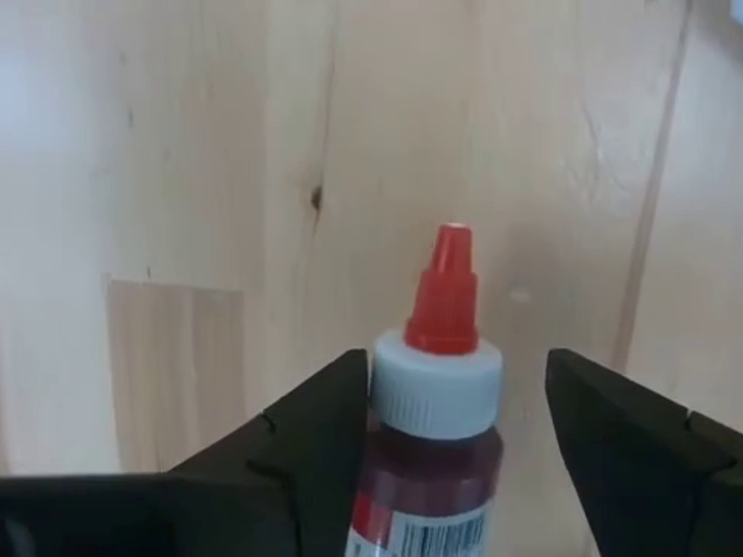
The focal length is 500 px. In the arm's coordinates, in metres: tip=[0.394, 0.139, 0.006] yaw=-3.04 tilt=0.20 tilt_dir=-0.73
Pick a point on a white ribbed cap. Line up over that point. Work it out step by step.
White ribbed cap: at (434, 392)
Where the gripper would land: (459, 367)
Offset right in the picture ≈ -0.004 m
Offset up in the picture ≈ 0.002 m
Picture right, in the arm's axes = (cos(yaw), sin(yaw)) = (cos(-3.04), sin(-3.04)) = (-0.995, -0.101)
Picture up, in the arm's axes = (-sin(yaw), cos(yaw)) = (0.101, -0.995)
Move = offset right * picture right + offset up * picture up = -0.004 * (-0.995, -0.101) + 0.002 * (0.101, -0.995) = (0.004, -0.002) m
Target = tip + move = (0.394, 0.139) + (0.004, -0.002) = (0.398, 0.137) m
Distance to move = sqrt(0.004^2 + (-0.002)^2) = 0.004 m
Already lined up (within 0.02 m)? 0.004 < 0.02, so yes
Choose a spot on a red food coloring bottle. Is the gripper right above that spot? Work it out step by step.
Red food coloring bottle: at (434, 441)
Where the gripper would land: (459, 367)
Offset right in the picture ≈ -0.003 m
Offset up in the picture ≈ -0.008 m
Picture right, in the arm's axes = (cos(yaw), sin(yaw)) = (cos(-3.04), sin(-3.04)) = (-0.995, -0.101)
Picture up, in the arm's axes = (-sin(yaw), cos(yaw)) = (0.101, -0.995)
Move = offset right * picture right + offset up * picture up = -0.003 * (-0.995, -0.101) + (-0.008) * (0.101, -0.995) = (0.002, 0.008) m
Target = tip + move = (0.394, 0.139) + (0.002, 0.008) = (0.396, 0.147) m
Distance to move = sqrt(0.002^2 + 0.008^2) = 0.008 m
Lined up (within 0.02 m)? 0.008 < 0.02, so yes
